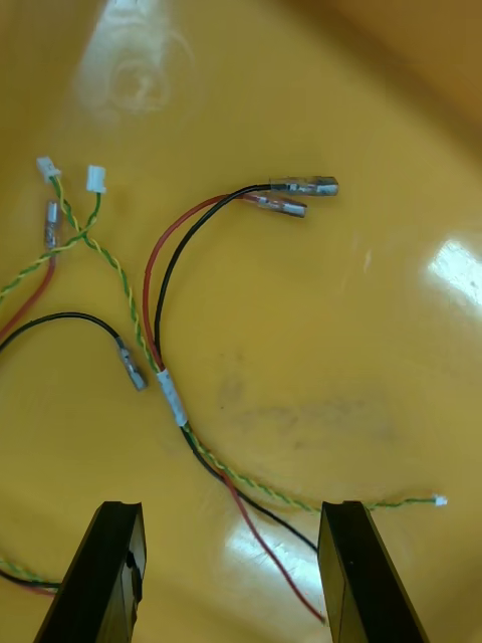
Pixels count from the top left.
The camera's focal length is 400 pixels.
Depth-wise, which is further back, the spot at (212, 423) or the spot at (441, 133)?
The spot at (212, 423) is the farther one.
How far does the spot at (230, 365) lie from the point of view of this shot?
I'd estimate 0.154m.
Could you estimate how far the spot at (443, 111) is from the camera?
0.131m or so.
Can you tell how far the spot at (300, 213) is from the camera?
About 0.135m from the camera.
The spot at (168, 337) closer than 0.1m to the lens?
no
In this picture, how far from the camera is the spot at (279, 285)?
I'd estimate 0.146m.
